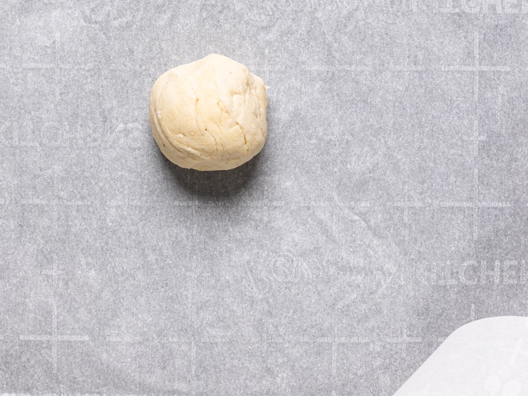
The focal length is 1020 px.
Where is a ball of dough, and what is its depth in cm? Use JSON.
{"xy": [209, 114], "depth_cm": 36.6}
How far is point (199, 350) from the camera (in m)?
0.383
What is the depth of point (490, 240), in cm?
38.1
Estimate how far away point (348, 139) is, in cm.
38.5
